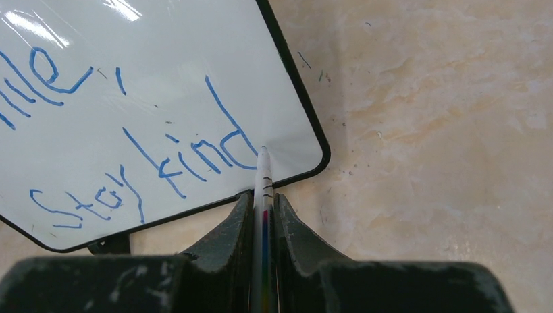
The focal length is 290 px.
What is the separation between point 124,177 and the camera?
22.9 cm

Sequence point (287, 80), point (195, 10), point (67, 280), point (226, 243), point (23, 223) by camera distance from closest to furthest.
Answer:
point (67, 280) < point (226, 243) < point (195, 10) < point (287, 80) < point (23, 223)

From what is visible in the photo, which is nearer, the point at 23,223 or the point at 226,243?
the point at 226,243

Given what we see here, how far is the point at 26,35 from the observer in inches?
6.46

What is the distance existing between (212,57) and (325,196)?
141 millimetres

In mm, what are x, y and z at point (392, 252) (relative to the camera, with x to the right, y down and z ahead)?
(87, 72, 217)

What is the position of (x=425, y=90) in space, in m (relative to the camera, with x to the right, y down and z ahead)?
(0.122, -0.055, 0.240)

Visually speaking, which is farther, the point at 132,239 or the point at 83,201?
the point at 132,239

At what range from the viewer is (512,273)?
7.56 inches

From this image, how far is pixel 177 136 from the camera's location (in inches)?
8.04

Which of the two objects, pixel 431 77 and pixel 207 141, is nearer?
pixel 207 141

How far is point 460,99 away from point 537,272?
129mm

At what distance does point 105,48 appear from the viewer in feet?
0.551

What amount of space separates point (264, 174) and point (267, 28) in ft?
0.264

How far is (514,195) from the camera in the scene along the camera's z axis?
0.203m

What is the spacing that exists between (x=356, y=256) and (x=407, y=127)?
0.365 feet

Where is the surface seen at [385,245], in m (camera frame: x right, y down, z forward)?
(0.082, 0.068, 0.220)

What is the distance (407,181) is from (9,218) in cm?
35.1

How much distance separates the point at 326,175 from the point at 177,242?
0.155m

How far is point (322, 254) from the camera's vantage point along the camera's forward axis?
0.074 meters

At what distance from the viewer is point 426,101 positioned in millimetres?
237

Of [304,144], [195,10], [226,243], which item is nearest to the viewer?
[226,243]

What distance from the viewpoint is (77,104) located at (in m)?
0.191
